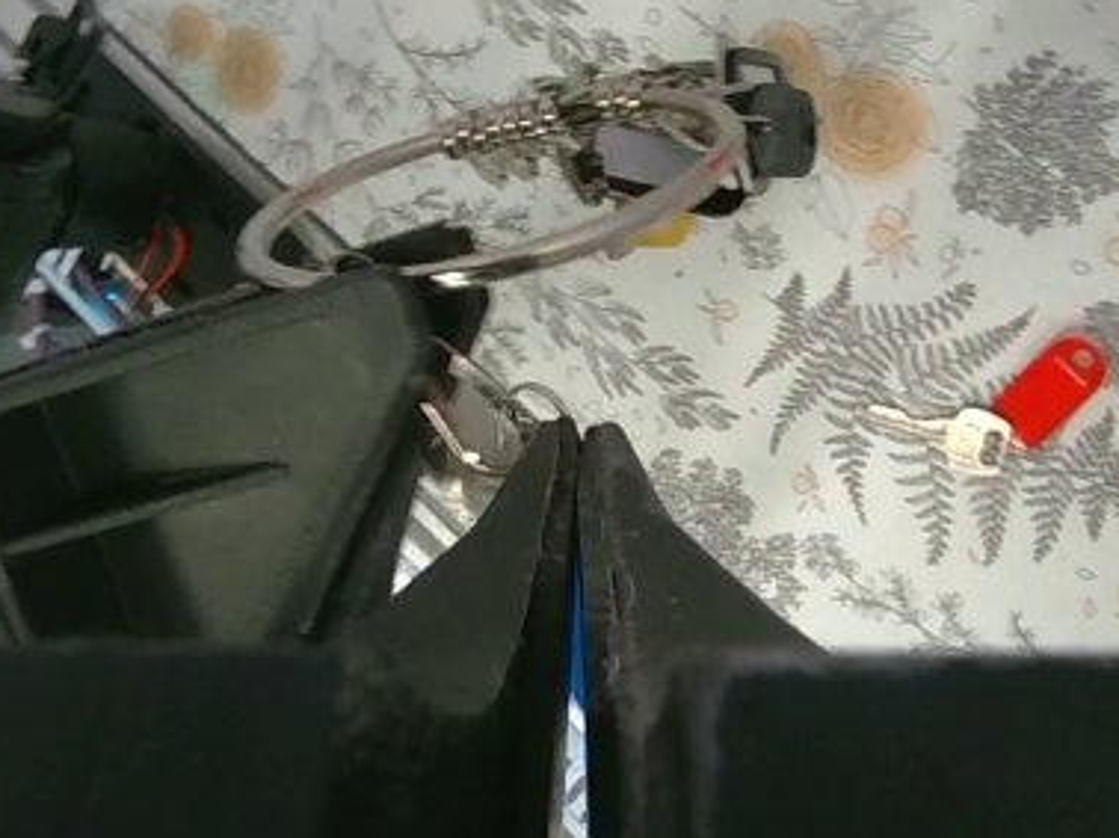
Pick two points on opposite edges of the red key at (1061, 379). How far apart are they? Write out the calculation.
Real size ~ 4.1 cm
Edge pixels: (1014, 427), (1097, 343)
Apparent size = sqrt((1097 - 1014)**2 + (427 - 343)**2) = 118 px
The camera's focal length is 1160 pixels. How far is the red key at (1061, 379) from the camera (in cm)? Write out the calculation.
Depth = focal length * real size / apparent size = 1160 * 4.1 / 118 = 40.3 cm
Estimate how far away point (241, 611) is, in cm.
17.9
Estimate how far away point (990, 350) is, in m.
0.420
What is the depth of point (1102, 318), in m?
0.404
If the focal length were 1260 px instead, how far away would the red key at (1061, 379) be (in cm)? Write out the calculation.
Depth = focal length * real size / apparent size = 1260 * 4.1 / 118 = 43.8 cm
